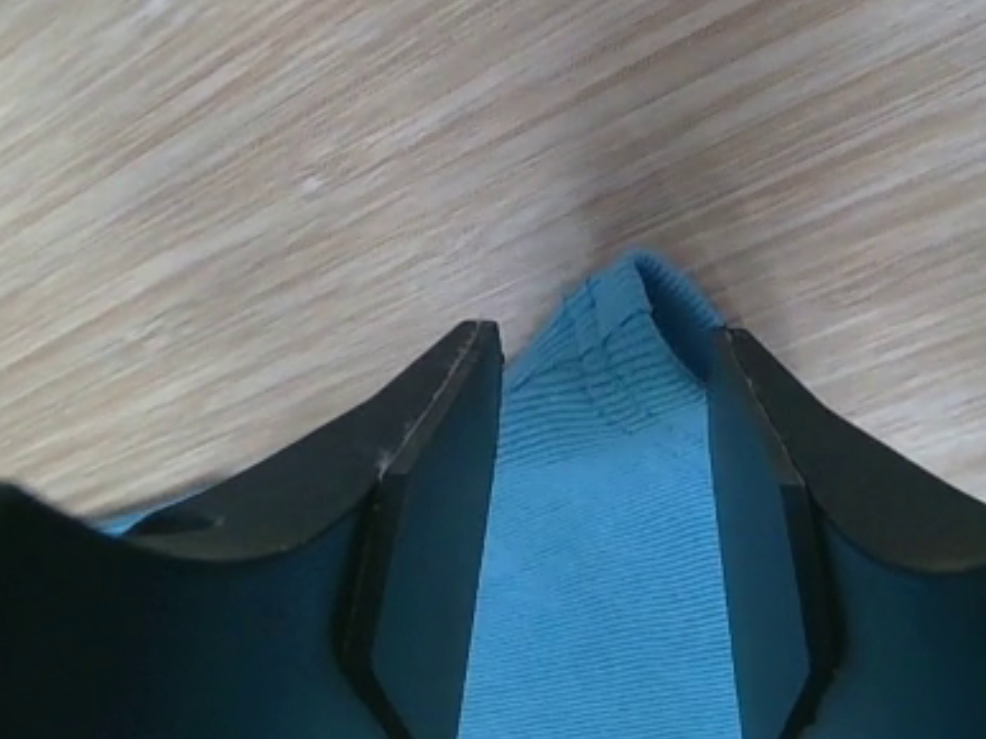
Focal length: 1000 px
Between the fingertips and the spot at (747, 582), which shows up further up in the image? the fingertips
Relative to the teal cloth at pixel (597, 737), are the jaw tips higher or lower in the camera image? higher
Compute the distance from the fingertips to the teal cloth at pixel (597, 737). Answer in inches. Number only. 4.1
